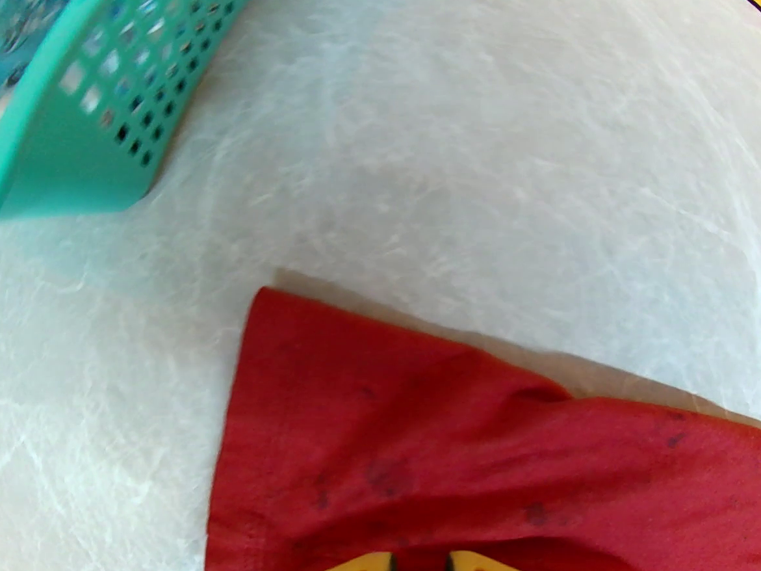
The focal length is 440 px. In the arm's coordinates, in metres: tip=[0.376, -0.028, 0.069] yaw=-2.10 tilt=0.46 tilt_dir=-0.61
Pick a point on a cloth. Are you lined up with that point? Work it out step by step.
Cloth: pixel (370, 436)
Spot straight below the gripper: (378, 473)
Error right in the image: about -0.003 m
Error up in the image: about 0.013 m
Image right, in the arm's axes = (cos(yaw), sin(yaw)) = (cos(-2.10), sin(-2.10)) = (-0.505, -0.863)
Image up, in the arm's axes = (-sin(yaw), cos(yaw)) = (0.863, -0.505)
Move = error right * image right + error up * image up = -0.003 * (-0.505, -0.863) + 0.013 * (0.863, -0.505) = (0.013, -0.004) m
Goal = tip + move = (0.376, -0.028) + (0.013, -0.004) = (0.389, -0.032) m
Distance to move = sqrt(0.013^2 + (-0.004)^2) = 0.014 m
Lined up (within 0.02 m)? 0.014 < 0.02, so yes
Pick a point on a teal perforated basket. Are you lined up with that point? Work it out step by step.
Teal perforated basket: pixel (86, 126)
Spot straight below the gripper: (378, 473)
Error right in the image: about -0.082 m
Error up in the image: about 0.103 m
Image right, in the arm's axes = (cos(yaw), sin(yaw)) = (cos(-2.10), sin(-2.10)) = (-0.505, -0.863)
Image up, in the arm's axes = (-sin(yaw), cos(yaw)) = (0.863, -0.505)
Move = error right * image right + error up * image up = -0.082 * (-0.505, -0.863) + 0.103 * (0.863, -0.505) = (0.130, 0.019) m
Goal = tip + move = (0.376, -0.028) + (0.130, 0.019) = (0.506, -0.009) m
Distance to move = sqrt(0.130^2 + 0.019^2) = 0.131 m
Lined up (within 0.02 m)? 0.131 >= 0.02, so no
